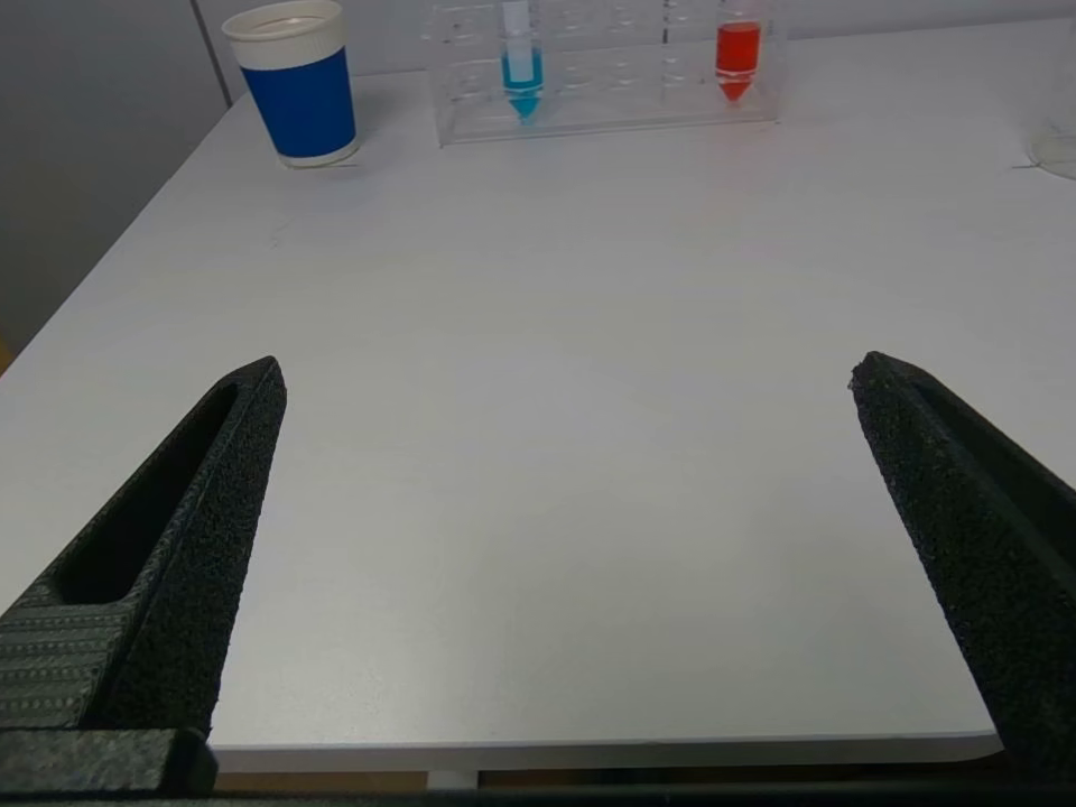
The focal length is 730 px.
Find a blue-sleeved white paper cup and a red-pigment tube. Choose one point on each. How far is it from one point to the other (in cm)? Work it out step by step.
Blue-sleeved white paper cup: pixel (294, 85), depth ≈ 47.6 cm
Red-pigment tube: pixel (738, 56), depth ≈ 48.0 cm
Offset across the image ≈ 29.6 cm
Depth offset = 48.0 − 47.6 = 0.4 cm
Total distance = √(offset across the image² + depth offset²) = √(29.6² + 0.4²) = 29.6 cm
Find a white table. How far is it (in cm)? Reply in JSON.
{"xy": [539, 448], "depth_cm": 28.9}
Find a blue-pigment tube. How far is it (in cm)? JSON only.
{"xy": [522, 68], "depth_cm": 49.8}
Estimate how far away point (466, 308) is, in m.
0.37
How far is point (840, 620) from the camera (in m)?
0.22
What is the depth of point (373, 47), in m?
0.65
